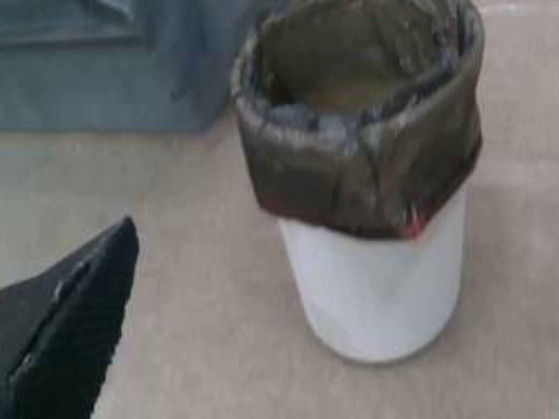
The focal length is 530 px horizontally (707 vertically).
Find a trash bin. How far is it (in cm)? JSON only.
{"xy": [355, 84], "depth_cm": 65.0}
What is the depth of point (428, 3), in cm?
58.9
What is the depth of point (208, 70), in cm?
93.6
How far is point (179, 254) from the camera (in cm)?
79.7
